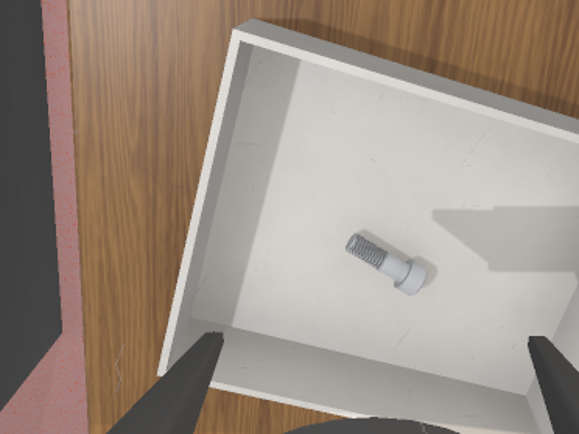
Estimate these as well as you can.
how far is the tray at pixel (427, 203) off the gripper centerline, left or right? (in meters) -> right: 0.023 m
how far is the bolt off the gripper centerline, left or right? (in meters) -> right: 0.005 m
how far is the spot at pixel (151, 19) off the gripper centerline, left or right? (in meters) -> left: 0.094 m
